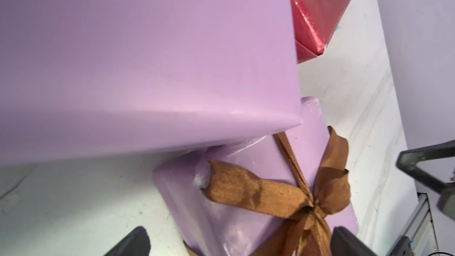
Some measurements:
For the TCP to reach the brown ribbon, what translation is needed in the TCP frame? Left 0.4cm, then up 0.8cm, then forward 2.3cm.
Which side of the fingers is the large lilac box @ (223, 232) on, and how far over? Left 1.1cm.
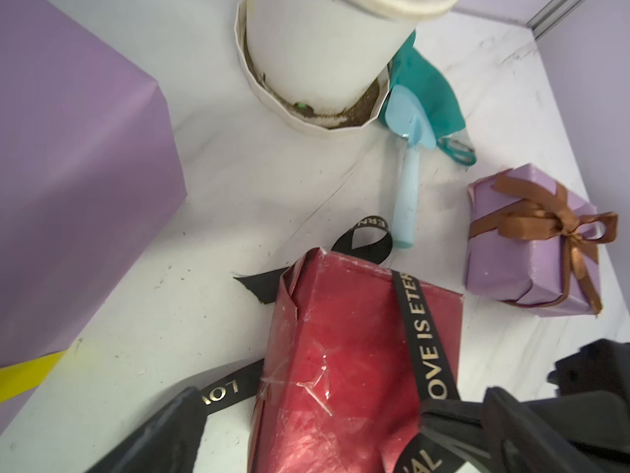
For the TCP to reach the pale blue trowel, what translation is needed in the TCP frame? Right 6.6cm, then up 6.5cm, then forward 28.3cm.
Which side of the fingers is the tied brown bow on, and how far over? Right 19.5cm.
